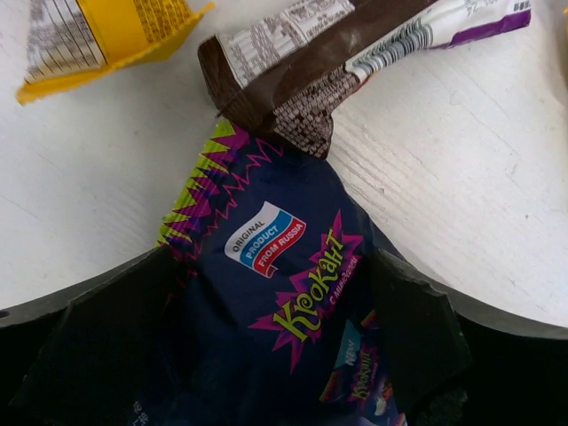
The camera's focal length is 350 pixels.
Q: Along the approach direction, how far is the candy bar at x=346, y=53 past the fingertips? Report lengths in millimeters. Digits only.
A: 24
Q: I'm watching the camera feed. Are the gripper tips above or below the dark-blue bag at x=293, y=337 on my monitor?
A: above
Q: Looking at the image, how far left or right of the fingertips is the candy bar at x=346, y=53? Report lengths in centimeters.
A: right: 2.5
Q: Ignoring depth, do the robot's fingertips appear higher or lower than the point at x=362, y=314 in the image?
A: higher
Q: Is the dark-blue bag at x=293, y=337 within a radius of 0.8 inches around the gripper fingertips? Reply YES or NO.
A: NO
